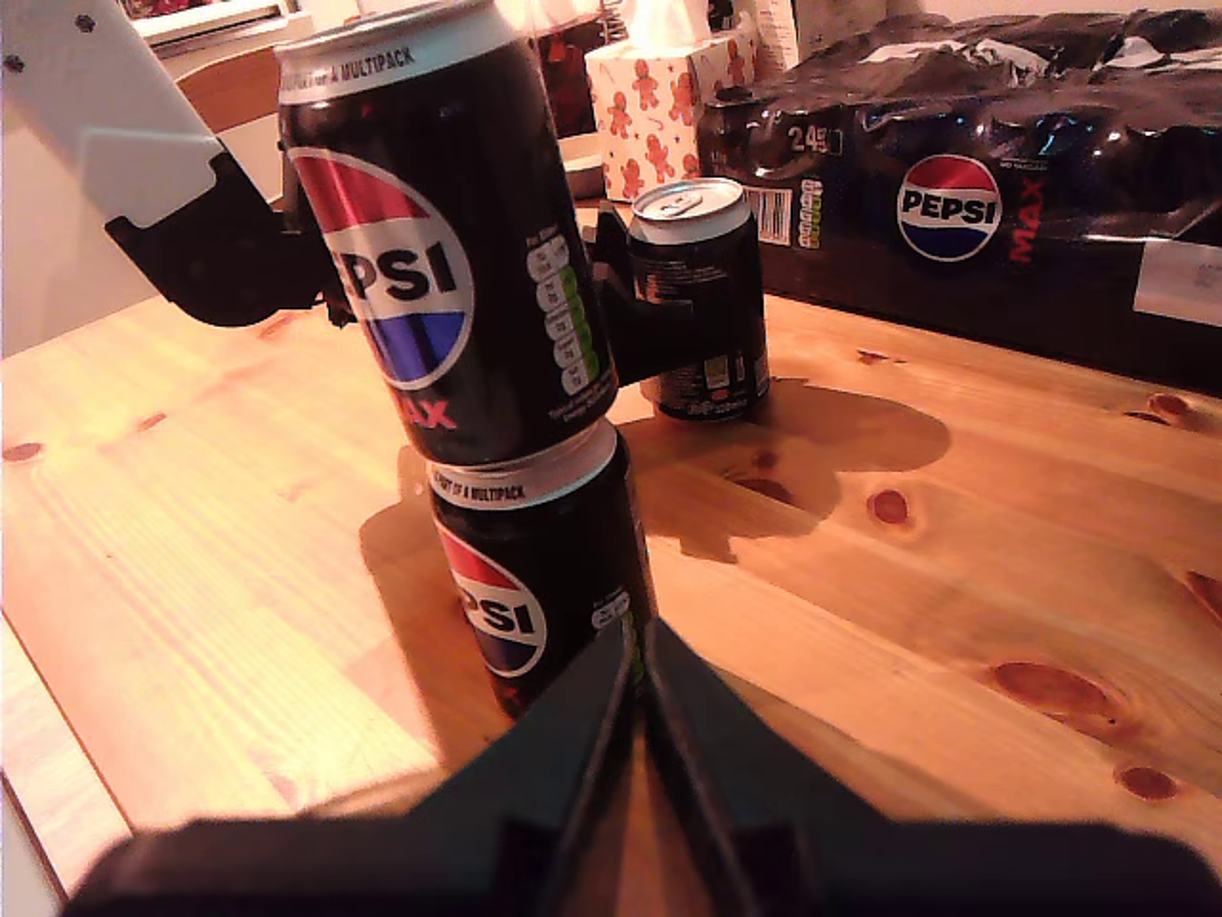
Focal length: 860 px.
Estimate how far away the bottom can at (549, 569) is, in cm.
27.6
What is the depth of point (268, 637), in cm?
37.8
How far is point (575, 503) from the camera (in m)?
0.253
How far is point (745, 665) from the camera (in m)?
0.320
